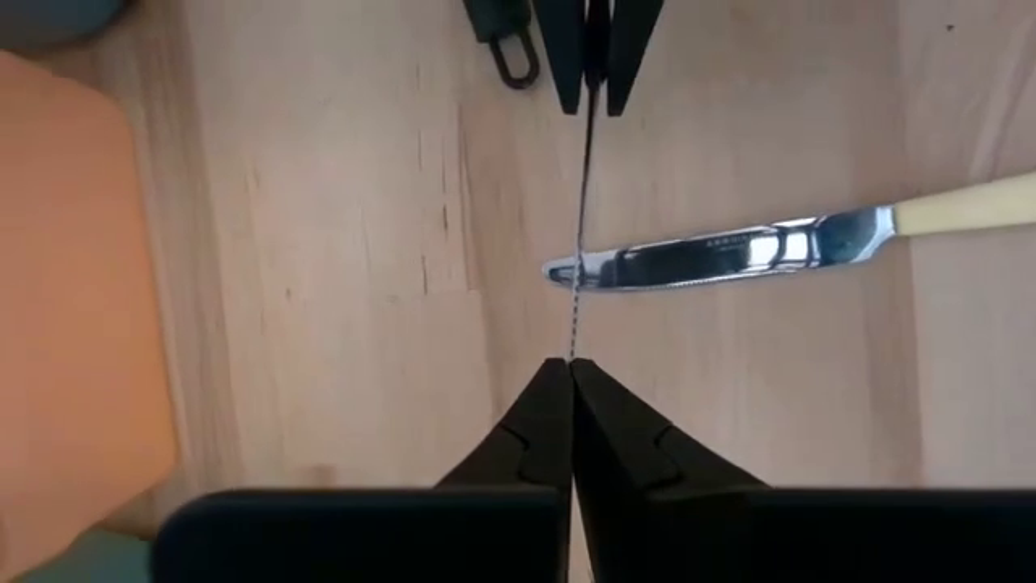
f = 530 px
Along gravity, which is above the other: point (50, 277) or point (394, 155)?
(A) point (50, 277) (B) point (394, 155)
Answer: (A) point (50, 277)
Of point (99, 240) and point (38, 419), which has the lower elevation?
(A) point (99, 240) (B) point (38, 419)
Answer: (A) point (99, 240)
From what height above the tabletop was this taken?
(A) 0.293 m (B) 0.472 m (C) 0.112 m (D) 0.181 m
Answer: (D) 0.181 m
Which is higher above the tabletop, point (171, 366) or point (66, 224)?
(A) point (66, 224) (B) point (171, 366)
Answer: (A) point (66, 224)
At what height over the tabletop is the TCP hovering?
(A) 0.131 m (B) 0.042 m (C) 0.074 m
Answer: (C) 0.074 m
